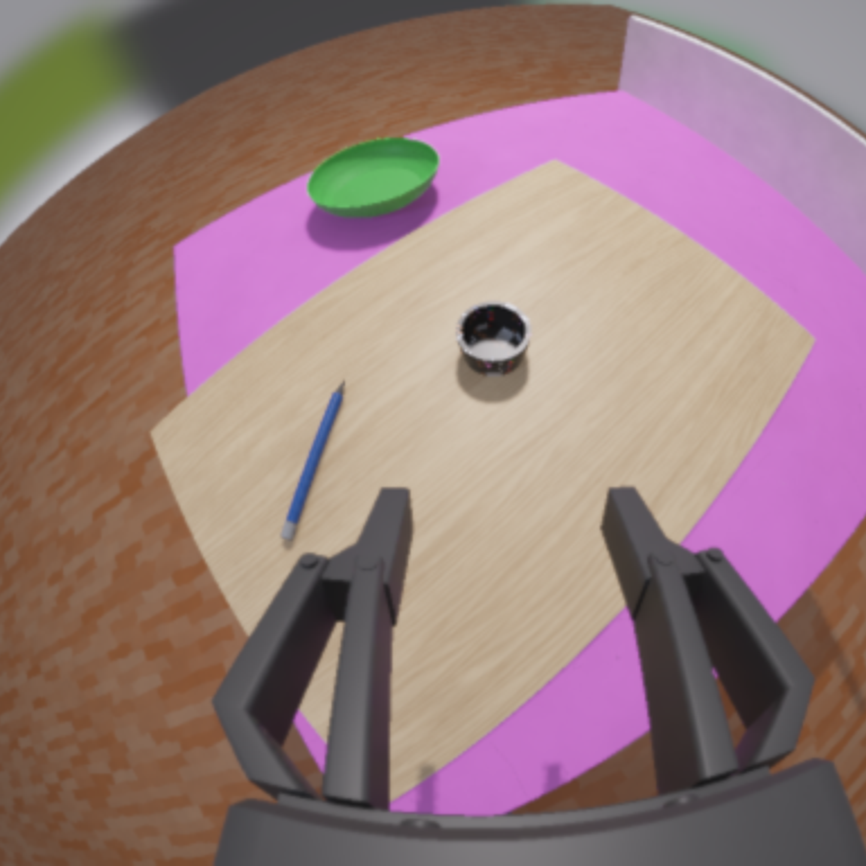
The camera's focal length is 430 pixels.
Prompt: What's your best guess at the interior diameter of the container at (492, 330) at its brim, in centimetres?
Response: 5

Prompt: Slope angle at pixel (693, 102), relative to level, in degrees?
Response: 90

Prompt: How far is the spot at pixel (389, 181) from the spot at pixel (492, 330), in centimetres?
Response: 26

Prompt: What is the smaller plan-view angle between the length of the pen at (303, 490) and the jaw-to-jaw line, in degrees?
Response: 77

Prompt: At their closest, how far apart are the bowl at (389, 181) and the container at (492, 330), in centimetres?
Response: 16

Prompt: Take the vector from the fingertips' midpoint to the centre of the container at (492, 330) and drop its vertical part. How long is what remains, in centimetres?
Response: 16

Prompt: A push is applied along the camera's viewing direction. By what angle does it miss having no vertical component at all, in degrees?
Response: 65

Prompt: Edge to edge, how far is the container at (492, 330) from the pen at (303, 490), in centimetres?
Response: 9

